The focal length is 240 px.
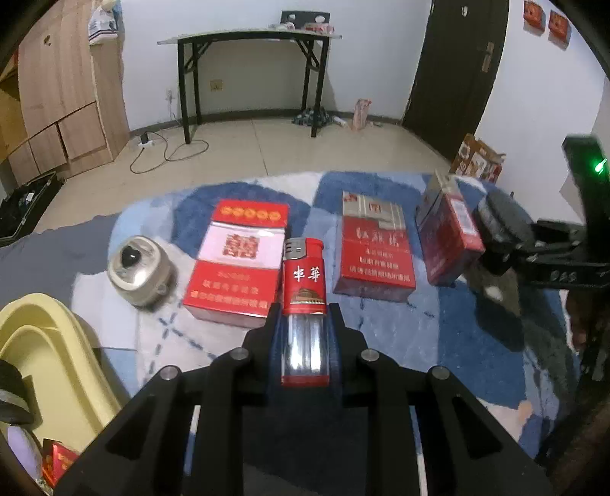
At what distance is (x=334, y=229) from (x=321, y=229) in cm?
1.1

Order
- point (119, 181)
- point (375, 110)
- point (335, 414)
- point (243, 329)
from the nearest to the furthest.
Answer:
1. point (335, 414)
2. point (243, 329)
3. point (119, 181)
4. point (375, 110)

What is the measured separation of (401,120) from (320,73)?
124.1cm

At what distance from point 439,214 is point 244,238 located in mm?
152

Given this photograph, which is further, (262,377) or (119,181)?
(119,181)

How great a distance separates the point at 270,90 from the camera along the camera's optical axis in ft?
4.894

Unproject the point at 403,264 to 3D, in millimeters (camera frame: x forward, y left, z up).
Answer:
(152, -70, -11)

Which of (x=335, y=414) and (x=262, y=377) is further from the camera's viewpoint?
(x=335, y=414)

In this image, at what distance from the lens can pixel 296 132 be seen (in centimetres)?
144.9

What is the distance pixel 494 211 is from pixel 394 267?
0.100 m

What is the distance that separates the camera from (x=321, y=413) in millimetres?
112

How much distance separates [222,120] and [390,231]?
1784mm

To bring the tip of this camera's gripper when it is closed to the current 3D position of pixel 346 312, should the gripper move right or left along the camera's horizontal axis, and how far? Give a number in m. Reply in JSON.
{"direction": "right", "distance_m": 0.030}

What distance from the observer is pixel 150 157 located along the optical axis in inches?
44.35

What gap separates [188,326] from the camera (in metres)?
0.135

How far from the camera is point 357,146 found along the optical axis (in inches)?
56.22

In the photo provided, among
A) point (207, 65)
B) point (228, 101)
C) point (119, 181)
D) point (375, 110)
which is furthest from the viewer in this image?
point (375, 110)

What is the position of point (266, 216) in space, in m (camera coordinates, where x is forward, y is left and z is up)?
(0.165, 0.025, 0.023)

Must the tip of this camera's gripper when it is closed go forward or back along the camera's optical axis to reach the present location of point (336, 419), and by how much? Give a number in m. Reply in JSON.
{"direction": "back", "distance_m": 0.020}

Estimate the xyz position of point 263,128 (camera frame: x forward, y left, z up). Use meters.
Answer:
(1.452, 0.265, 0.832)

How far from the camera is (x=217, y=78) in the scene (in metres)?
1.290

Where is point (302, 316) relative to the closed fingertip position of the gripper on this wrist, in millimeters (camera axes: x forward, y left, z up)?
(-19, 0, 2)

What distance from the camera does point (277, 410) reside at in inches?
4.40

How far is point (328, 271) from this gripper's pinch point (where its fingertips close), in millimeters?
49

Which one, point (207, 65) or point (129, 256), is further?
point (207, 65)

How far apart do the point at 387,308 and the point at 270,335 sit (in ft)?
0.326

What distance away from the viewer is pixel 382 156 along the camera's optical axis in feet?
4.532
